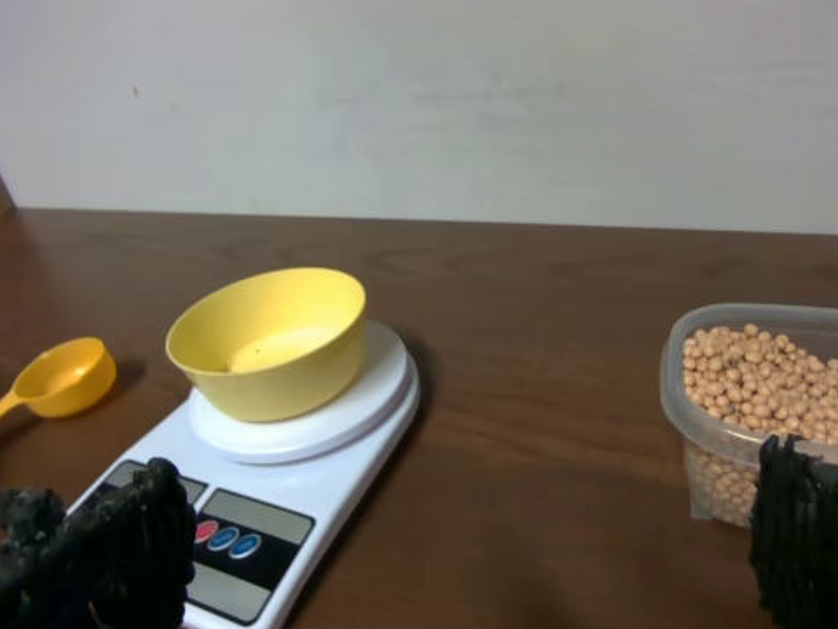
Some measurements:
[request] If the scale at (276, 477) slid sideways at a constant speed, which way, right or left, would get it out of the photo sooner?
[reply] left
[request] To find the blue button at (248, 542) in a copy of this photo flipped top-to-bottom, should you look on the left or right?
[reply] left
